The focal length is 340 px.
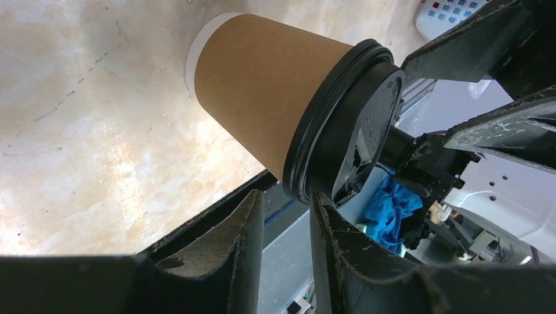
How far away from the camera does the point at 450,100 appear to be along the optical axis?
748 millimetres

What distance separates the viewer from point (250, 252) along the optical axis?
9.5cm

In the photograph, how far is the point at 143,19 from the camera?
160 mm

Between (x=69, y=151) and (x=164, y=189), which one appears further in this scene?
(x=164, y=189)

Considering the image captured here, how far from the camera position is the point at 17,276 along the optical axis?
0.107 ft

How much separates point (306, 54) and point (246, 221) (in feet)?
0.281

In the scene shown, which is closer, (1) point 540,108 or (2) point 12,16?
(2) point 12,16

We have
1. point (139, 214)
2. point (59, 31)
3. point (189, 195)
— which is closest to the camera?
point (59, 31)

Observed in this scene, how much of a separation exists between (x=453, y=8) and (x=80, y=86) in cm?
40.1

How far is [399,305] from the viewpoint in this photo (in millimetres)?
44

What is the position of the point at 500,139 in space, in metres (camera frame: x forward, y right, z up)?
(0.165, 0.111, 0.009)

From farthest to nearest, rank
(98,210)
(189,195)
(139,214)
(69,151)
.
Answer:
(189,195), (139,214), (98,210), (69,151)

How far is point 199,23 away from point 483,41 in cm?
16.1

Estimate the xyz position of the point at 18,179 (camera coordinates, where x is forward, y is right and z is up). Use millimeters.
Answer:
(156, -119, -10)

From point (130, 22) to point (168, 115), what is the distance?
6.1 centimetres

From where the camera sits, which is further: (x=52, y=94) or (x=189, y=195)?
(x=189, y=195)

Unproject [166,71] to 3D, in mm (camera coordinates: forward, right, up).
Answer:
(186, -61, 47)

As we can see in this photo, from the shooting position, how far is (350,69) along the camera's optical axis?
14.1cm

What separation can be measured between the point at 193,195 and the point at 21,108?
14.5 centimetres

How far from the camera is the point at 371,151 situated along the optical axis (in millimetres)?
180

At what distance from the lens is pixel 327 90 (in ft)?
0.454

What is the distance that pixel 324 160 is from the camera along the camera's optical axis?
0.471 feet

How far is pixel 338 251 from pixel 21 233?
0.562ft
